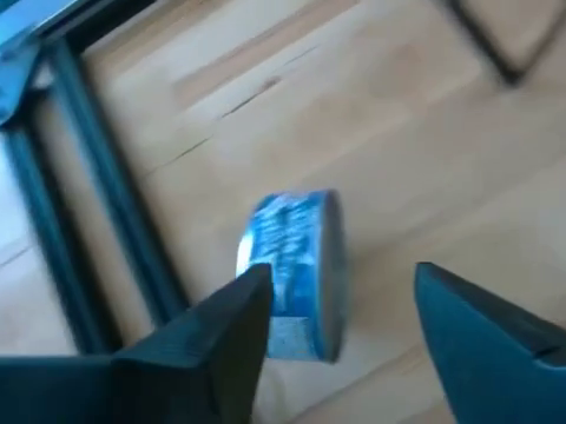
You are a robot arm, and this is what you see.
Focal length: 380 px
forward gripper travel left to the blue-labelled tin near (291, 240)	3.6 cm
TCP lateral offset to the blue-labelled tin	Left by 1.8 cm
